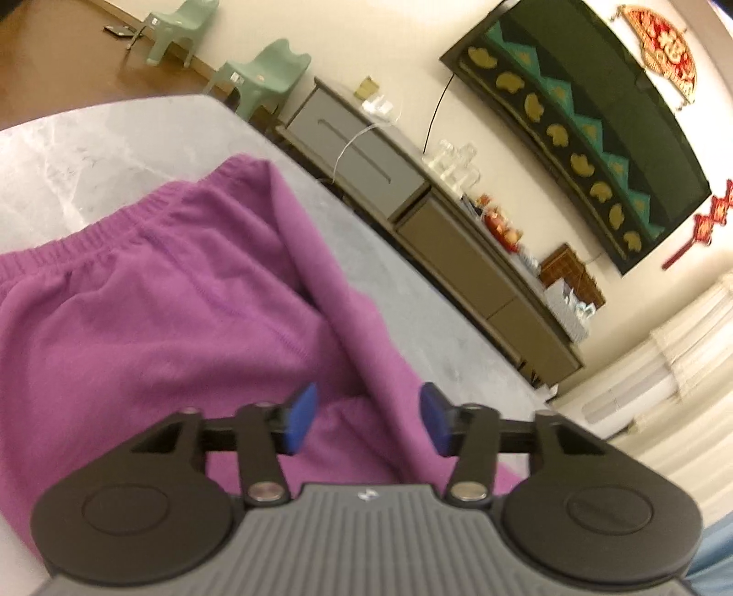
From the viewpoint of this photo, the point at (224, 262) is 24 centimeters away.
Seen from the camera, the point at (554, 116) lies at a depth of 117 centimeters.
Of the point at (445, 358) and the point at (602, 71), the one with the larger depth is the point at (602, 71).
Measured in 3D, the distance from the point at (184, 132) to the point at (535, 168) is 158 centimeters.
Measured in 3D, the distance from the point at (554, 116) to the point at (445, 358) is 141 centimeters.
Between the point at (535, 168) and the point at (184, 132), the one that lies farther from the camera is the point at (535, 168).
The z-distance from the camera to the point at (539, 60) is 105 centimeters.
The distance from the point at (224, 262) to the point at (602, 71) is 174 centimeters.
